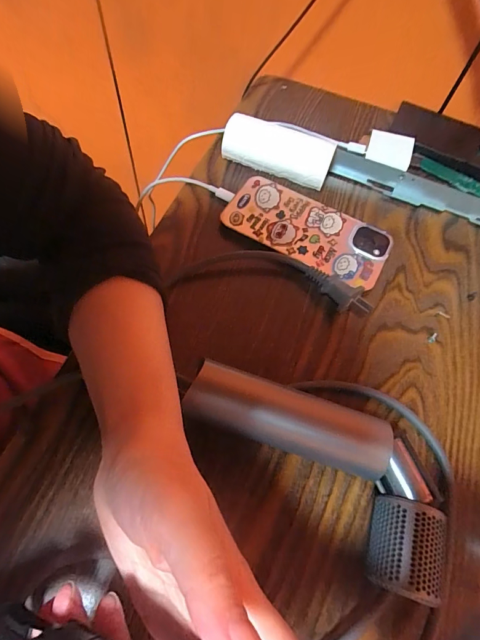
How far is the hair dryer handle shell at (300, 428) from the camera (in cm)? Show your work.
Edge pixels: (189, 386), (391, 454)
Actual size ≈ 13.5 cm
Apparent size = sqrt((391 - 189)^2 + (454 - 386)^2) = 213 px
Focal length ≈ 360 px
Depth = focal length * actual size / apparent size = 360 * 13.5 / 213 = 22.8 cm
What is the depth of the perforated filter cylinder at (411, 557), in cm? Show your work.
Edge pixels: (407, 499), (407, 598)
Actual size ≈ 5.6 cm
Apparent size = 598 - 499 = 99 px
Depth = focal length * actual size / apparent size = 360 * 5.6 / 99 = 20.4 cm
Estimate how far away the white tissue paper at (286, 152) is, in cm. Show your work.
Edge pixels: (223, 132), (329, 168)
Actual size ≈ 10.2 cm
Apparent size = sqrt((329 - 223)^2 + (168 - 132)^2) = 112 px
Depth = focal length * actual size / apparent size = 360 * 10.2 / 112 = 32.8 cm
